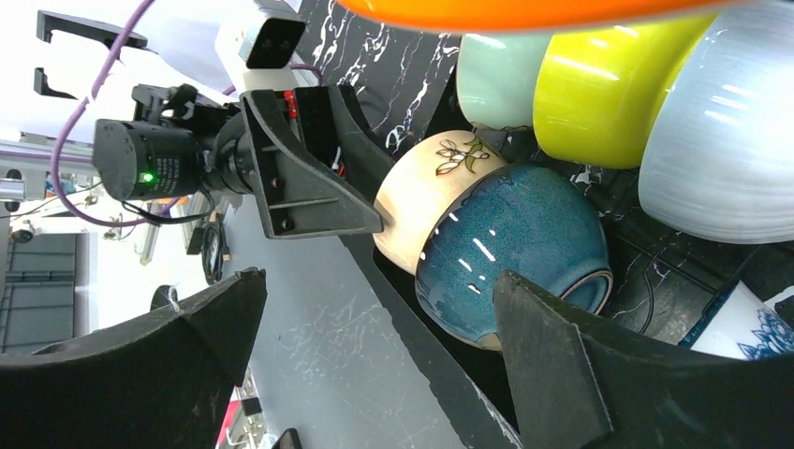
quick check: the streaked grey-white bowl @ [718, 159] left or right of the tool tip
right
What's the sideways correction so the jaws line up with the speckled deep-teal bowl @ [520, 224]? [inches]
right 2.8
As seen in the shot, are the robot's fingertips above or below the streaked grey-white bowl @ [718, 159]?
below
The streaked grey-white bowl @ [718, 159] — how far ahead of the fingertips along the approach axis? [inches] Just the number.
1.0
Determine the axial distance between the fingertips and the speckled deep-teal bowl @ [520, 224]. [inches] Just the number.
2.0
